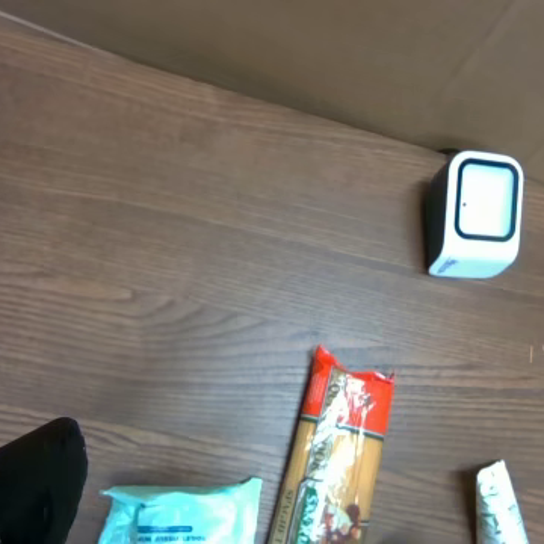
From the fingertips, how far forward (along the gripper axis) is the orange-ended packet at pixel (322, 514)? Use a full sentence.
Only counting the approach direction, the orange-ended packet at pixel (322, 514) is forward of the fingertip plane by 221 millimetres.
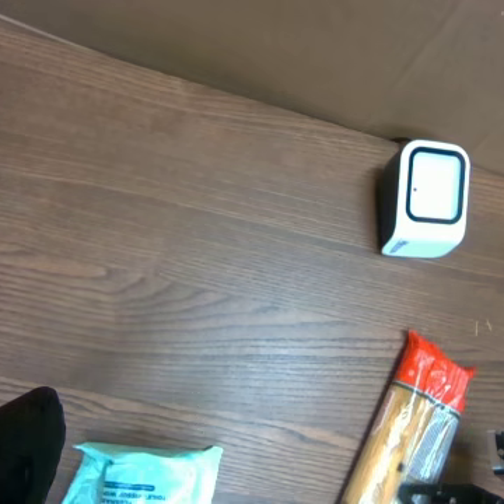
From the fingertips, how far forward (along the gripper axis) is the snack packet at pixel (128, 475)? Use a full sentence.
Only counting the approach direction, the snack packet at pixel (128, 475) is forward of the fingertip plane by 205 millimetres.
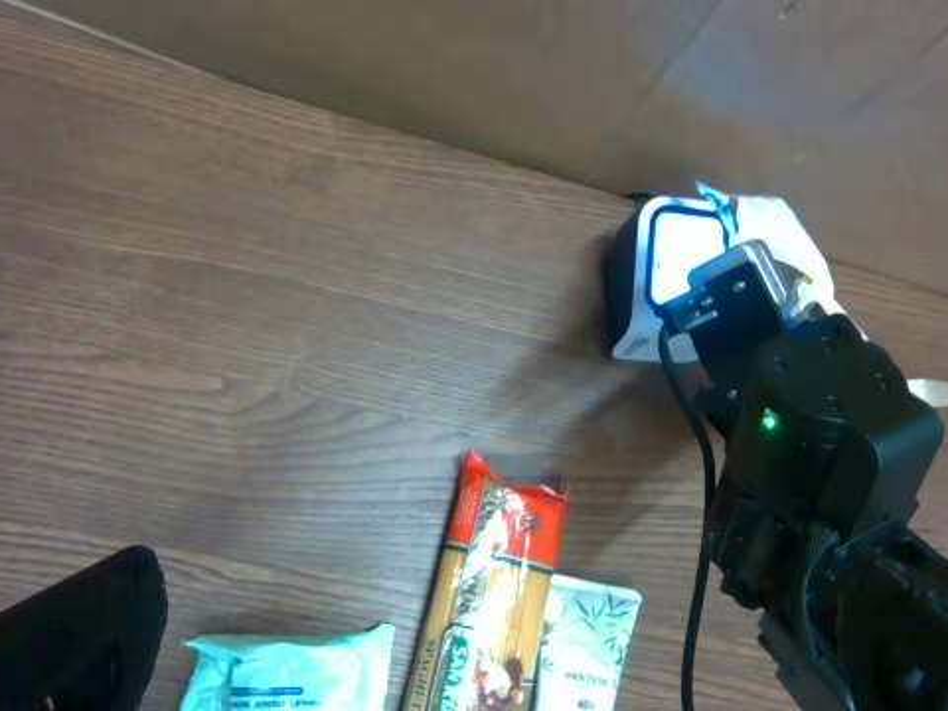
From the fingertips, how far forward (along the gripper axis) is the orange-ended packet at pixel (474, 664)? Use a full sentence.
Only counting the approach direction, the orange-ended packet at pixel (474, 664) is forward of the fingertip plane by 224 millimetres.
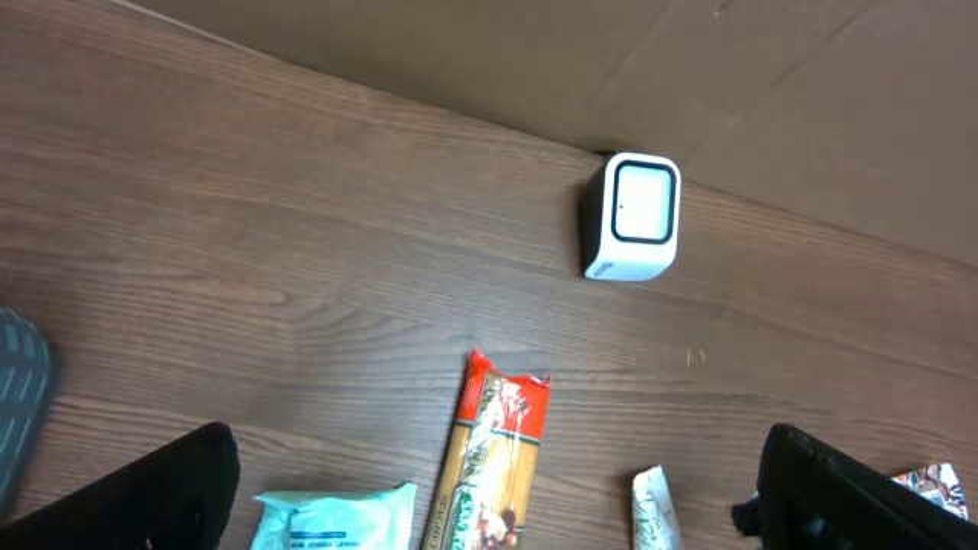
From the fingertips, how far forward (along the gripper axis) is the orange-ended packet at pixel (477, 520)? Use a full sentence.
Only counting the approach direction, the orange-ended packet at pixel (477, 520) is forward of the fingertip plane by 221 millimetres.
